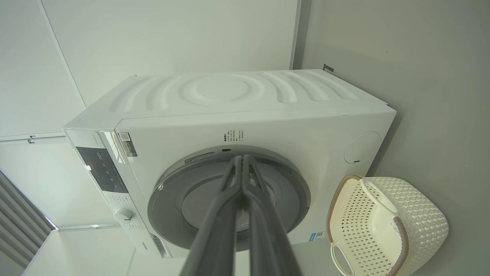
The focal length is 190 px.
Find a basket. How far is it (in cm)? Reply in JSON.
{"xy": [421, 222], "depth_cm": 37.6}
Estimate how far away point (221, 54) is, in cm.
94.0
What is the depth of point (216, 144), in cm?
45.5
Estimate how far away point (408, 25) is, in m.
0.455
